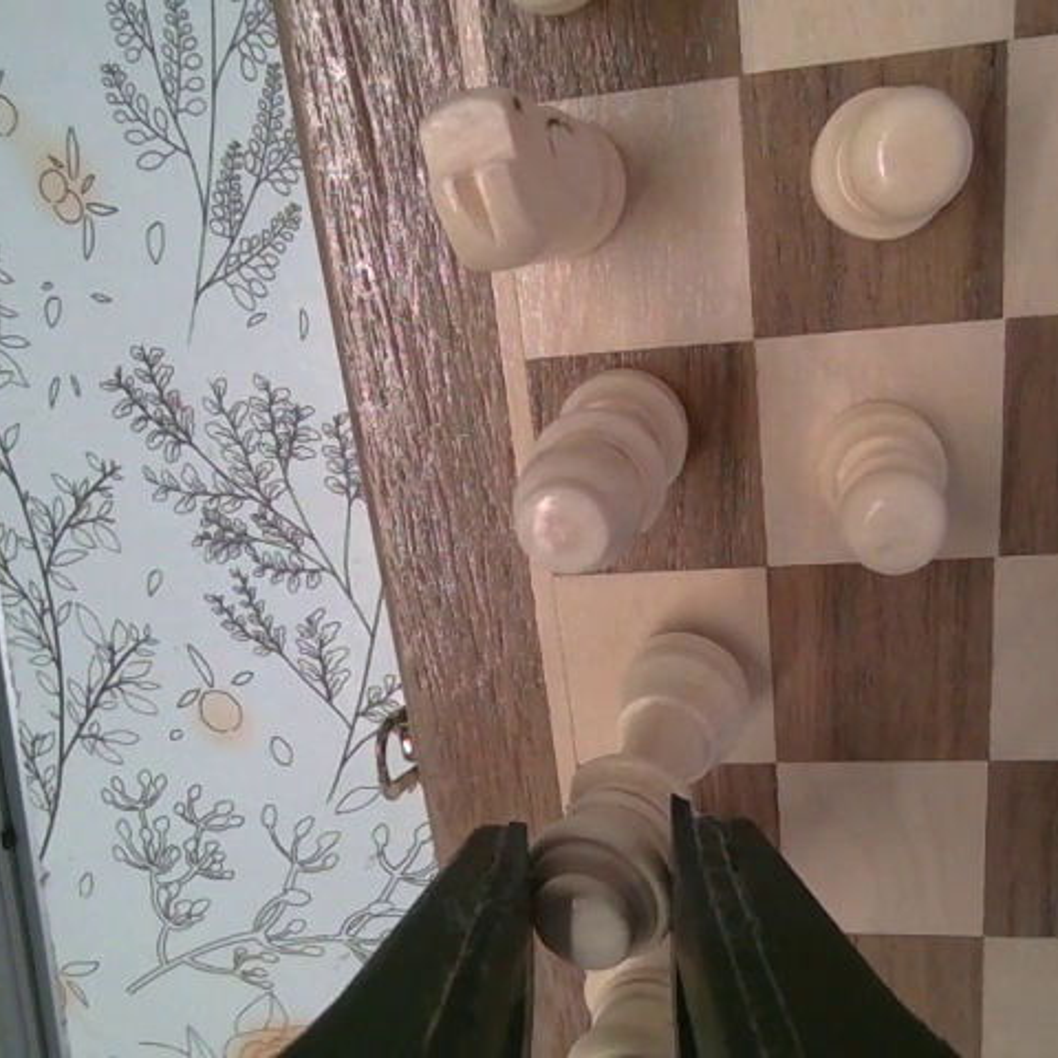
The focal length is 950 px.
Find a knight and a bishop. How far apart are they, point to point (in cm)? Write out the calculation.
Knight: pixel (519, 179), depth ≈ 8.2 cm
Bishop: pixel (594, 468), depth ≈ 9.0 cm
Offset in the image plane ≈ 2.5 cm
Depth offset = 9.0 − 8.2 = 0.8 cm
Distance = √(offset in the image plane² + depth offset²) = √(2.5² + 0.8²) = 2.6 cm
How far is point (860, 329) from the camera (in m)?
0.117
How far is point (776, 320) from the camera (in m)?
0.118
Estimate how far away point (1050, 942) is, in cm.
14.1
